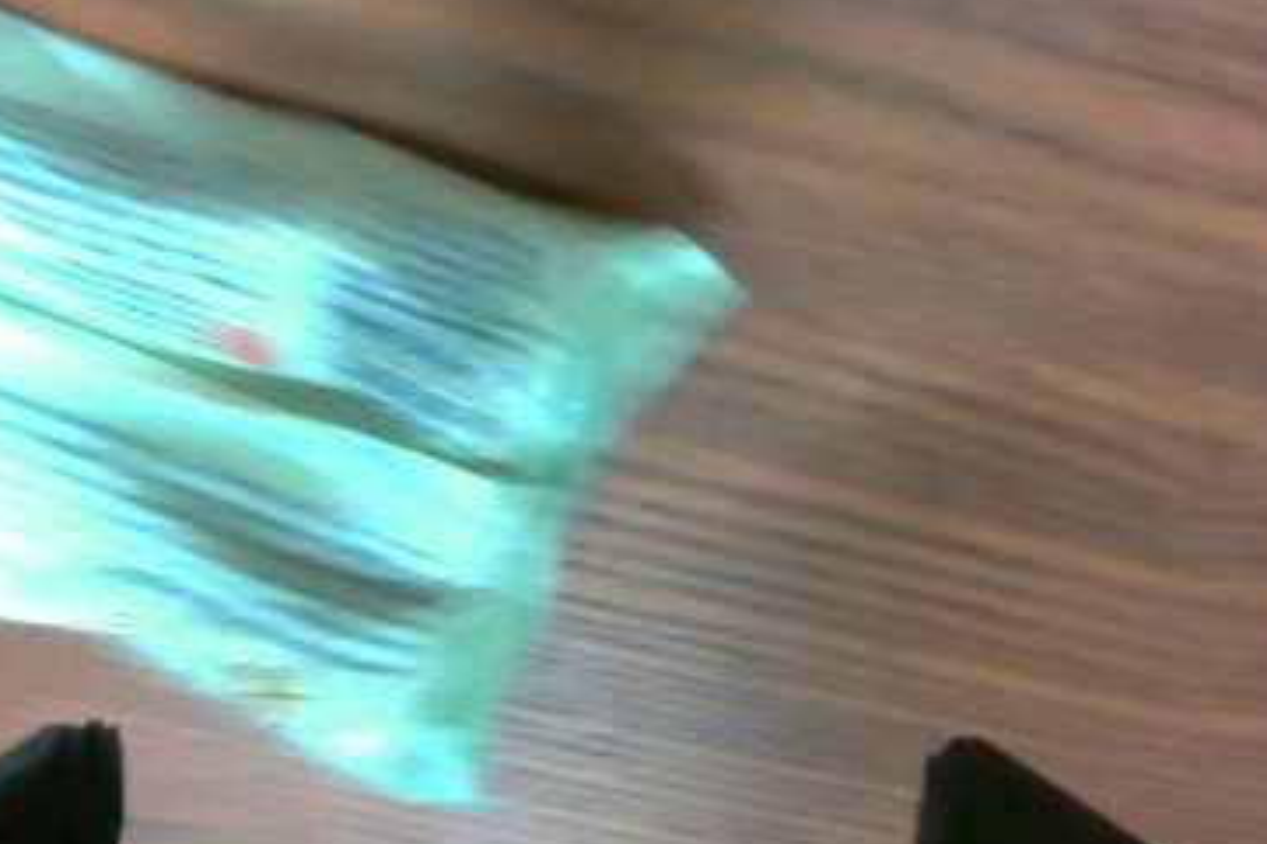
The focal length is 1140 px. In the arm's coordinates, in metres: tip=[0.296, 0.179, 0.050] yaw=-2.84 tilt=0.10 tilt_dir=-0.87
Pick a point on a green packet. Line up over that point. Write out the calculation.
Green packet: at (64, 348)
Where the gripper would land: (534, 548)
Error right in the image ≈ -0.049 m
Error up in the image ≈ 0.027 m
Image right, in the arm's axes = (cos(yaw), sin(yaw)) = (cos(-2.84), sin(-2.84)) = (-0.955, -0.297)
Image up, in the arm's axes = (-sin(yaw), cos(yaw)) = (0.297, -0.955)
Move = error right × image right + error up × image up = -0.049 × (-0.955, -0.297) + 0.027 × (0.297, -0.955) = (0.055, -0.011) m
Goal = tip + move = (0.296, 0.179) + (0.055, -0.011) = (0.351, 0.168) m
Distance to move = √(0.055² + (-0.011)²) = 0.056 m
Lined up already (within 0.02 m)? 0.056 ≥ 0.02, so no
